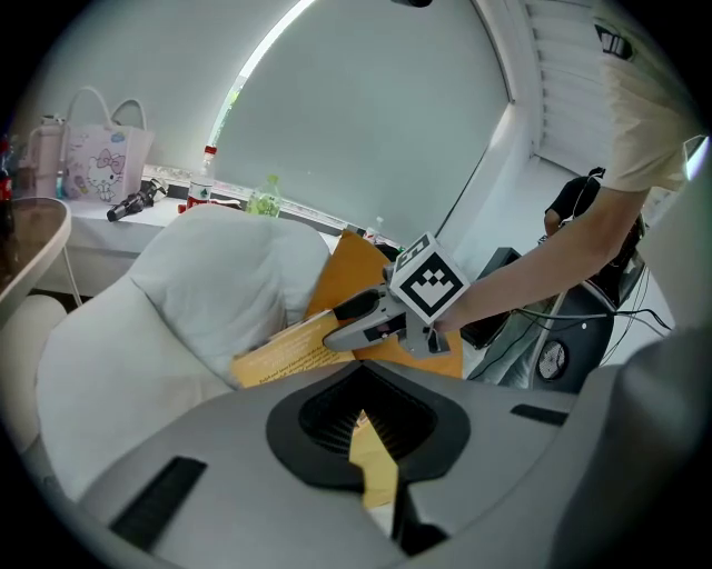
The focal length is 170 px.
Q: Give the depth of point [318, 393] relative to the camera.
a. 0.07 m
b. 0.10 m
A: a. 0.07 m
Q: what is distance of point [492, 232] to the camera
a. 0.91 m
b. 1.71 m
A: b. 1.71 m
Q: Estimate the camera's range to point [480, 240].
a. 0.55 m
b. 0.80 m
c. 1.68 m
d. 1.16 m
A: c. 1.68 m
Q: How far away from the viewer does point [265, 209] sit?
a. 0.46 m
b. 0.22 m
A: a. 0.46 m
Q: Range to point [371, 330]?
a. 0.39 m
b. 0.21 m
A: b. 0.21 m
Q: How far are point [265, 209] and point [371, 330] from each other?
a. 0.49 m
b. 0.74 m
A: a. 0.49 m
